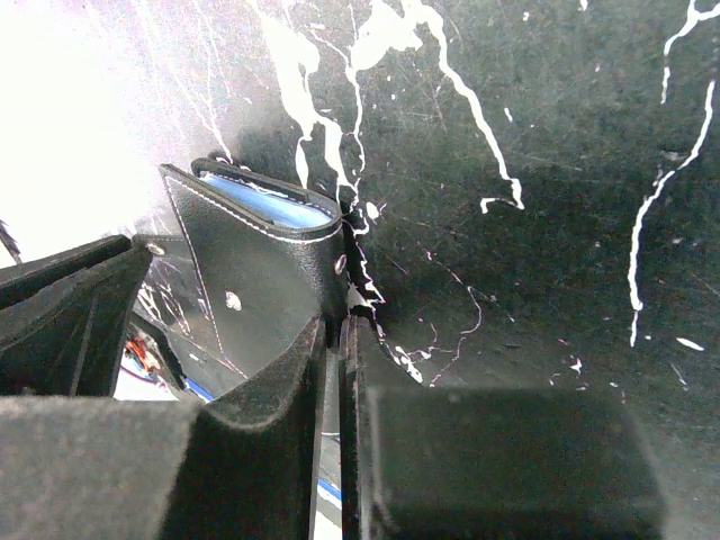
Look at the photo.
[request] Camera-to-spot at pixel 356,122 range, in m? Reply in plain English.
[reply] Maybe 0.111m.
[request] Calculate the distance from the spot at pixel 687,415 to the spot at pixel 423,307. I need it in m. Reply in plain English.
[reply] ~0.068m
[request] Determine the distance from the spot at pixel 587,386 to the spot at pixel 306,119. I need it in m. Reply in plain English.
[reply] approx 0.101m
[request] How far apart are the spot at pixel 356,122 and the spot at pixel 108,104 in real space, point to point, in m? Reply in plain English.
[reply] 0.140m
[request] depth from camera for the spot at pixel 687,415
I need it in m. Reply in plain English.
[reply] Maybe 0.096m.
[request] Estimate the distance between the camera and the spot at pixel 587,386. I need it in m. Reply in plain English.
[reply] I'd estimate 0.110m.
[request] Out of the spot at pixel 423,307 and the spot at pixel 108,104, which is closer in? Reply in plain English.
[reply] That would be the spot at pixel 423,307.
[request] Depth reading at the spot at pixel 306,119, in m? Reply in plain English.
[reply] 0.122m, roughly.
